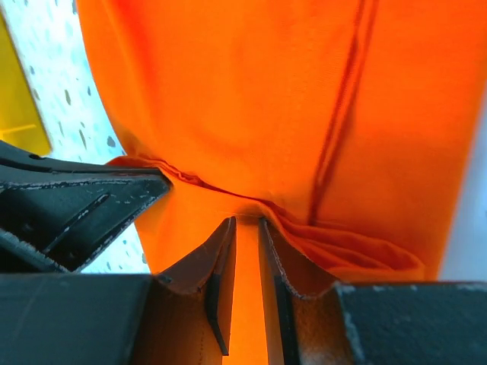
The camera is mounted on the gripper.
Prompt: Which direction, left or right, would you tug the orange cloth at (x=320, y=117) to get it nearer the middle of the image?
Response: left

Prompt: If a crop mistakenly cut the part of the yellow tray at (x=23, y=131) out of the photo, which half was removed, right or left?
Response: left

Prompt: Of the right or left border of the picture, which does the orange cloth at (x=320, y=117) sit nearer to?
Response: right

